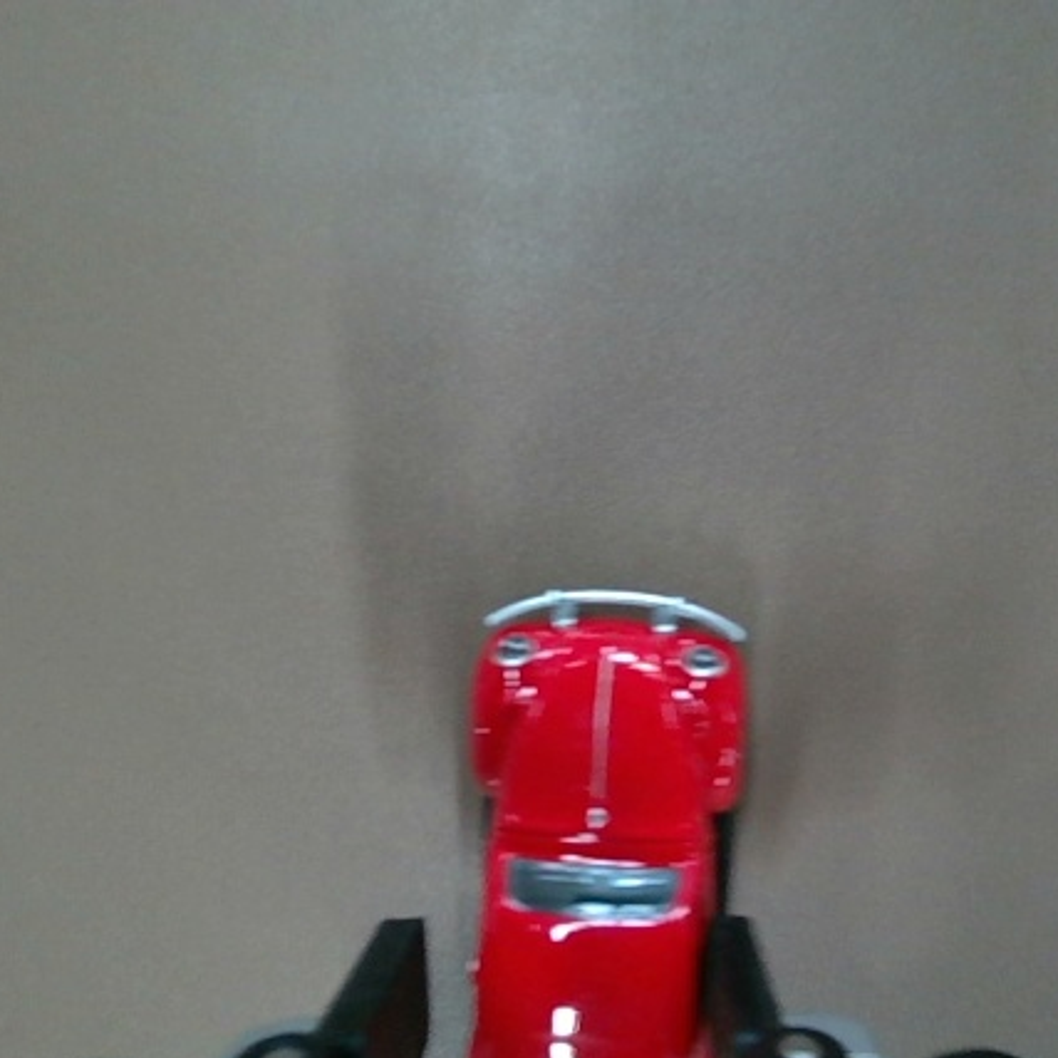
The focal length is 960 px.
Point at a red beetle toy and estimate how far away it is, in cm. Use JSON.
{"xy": [608, 717], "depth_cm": 14.4}
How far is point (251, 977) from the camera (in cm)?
18.6
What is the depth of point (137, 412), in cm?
17.1
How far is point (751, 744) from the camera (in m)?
0.174
